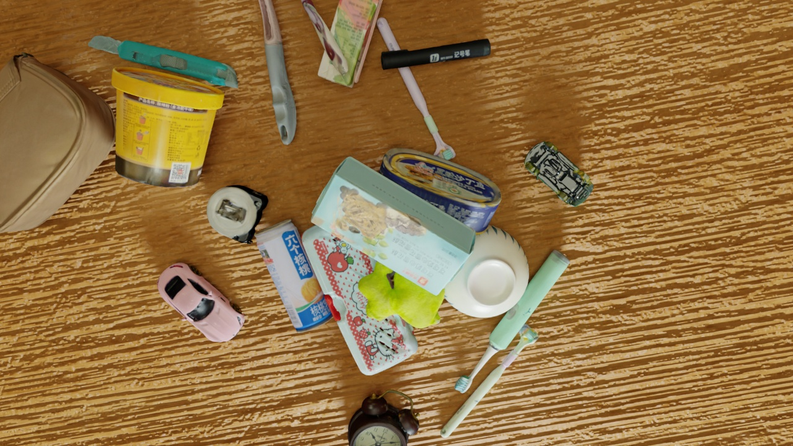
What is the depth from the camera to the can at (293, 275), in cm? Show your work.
Edge pixels: (272, 226), (315, 326)
True size across the view ≈ 13.6 cm
Size in pixels = sqrt((315 - 272)^2 + (326 - 226)^2) = 109 px
Focal length ≈ 570 px
Depth = focal length * true size / size in pixels = 570 * 13.6 / 109 = 71.1 cm
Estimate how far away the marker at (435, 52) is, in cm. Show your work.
Edge pixels: (380, 61), (491, 47)
True size across the view ≈ 13.2 cm
Size in pixels = sqrt((491 - 380)^2 + (61 - 47)^2) = 112 px
Depth = focal length * true size / size in pixels = 570 * 13.2 / 112 = 67.2 cm
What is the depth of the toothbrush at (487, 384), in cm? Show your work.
Edge pixels: (532, 329), (446, 437)
True size across the view ≈ 18.1 cm
Size in pixels = sqrt((532 - 446)^2 + (437 - 329)^2) = 138 px
Depth = focal length * true size / size in pixels = 570 * 18.1 / 138 = 74.8 cm
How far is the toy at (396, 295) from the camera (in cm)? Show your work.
Edge pixels: (358, 283), (439, 318)
True size across the view ≈ 10.5 cm
Size in pixels = sqrt((439 - 358)^2 + (318 - 283)^2) = 88 px
Depth = focal length * true size / size in pixels = 570 * 10.5 / 88 = 68.0 cm
